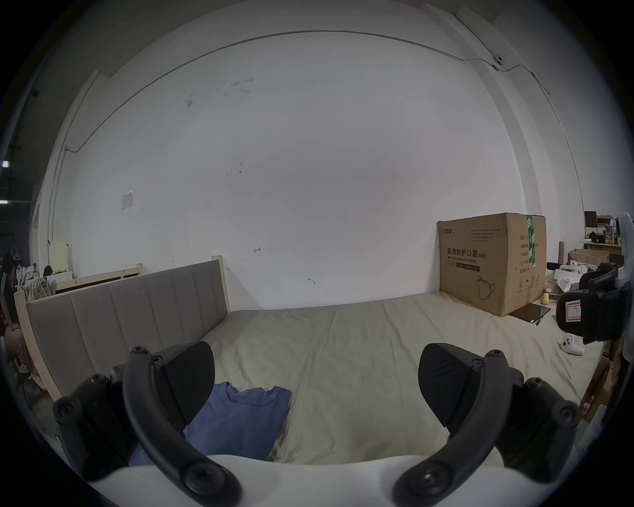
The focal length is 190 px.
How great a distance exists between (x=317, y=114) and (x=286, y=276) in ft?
3.827

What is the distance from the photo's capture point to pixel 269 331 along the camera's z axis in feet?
2.752

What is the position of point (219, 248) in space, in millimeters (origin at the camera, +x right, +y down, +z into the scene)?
(-664, -43, 1167)

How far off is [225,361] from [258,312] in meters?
0.554

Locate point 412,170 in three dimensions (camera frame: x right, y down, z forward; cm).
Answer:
(66.9, -59.2, 112.5)

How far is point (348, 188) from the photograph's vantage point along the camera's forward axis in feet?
3.753

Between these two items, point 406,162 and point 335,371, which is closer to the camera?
point 335,371

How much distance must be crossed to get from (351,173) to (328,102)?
62.2 cm

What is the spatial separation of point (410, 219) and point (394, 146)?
534 mm

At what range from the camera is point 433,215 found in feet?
3.784

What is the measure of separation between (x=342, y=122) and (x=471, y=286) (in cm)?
134.8

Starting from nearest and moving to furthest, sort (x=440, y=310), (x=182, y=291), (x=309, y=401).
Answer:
1. (x=309, y=401)
2. (x=182, y=291)
3. (x=440, y=310)

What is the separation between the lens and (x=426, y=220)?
115.8 centimetres

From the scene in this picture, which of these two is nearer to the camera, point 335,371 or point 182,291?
point 335,371

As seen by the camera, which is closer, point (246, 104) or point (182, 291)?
point (182, 291)

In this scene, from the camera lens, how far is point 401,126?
3.596ft

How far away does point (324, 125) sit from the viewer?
1107 mm

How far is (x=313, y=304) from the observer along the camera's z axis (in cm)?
119.2

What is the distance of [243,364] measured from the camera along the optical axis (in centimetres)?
55.8

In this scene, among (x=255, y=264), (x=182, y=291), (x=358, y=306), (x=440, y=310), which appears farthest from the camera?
(x=255, y=264)

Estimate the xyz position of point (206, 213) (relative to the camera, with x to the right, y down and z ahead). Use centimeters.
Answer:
(-76.9, -28.6, 114.7)

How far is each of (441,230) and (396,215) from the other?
1.182 feet

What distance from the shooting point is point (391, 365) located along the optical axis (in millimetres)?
499
